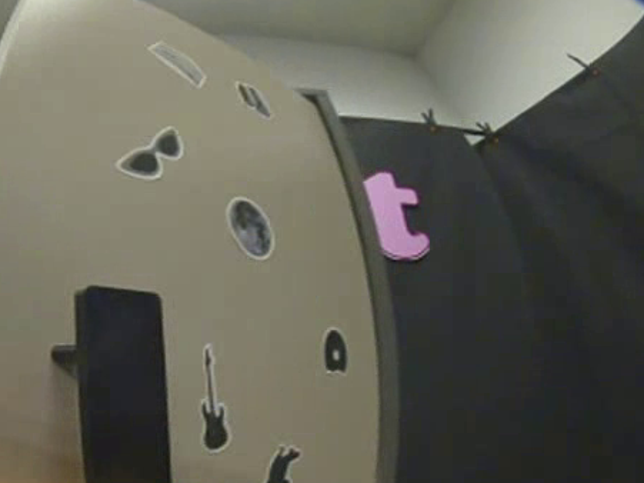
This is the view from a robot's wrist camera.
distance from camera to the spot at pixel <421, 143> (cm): 136.2
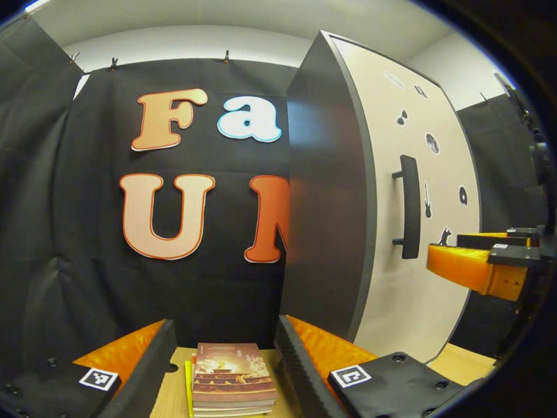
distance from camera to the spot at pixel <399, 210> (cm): 30.4
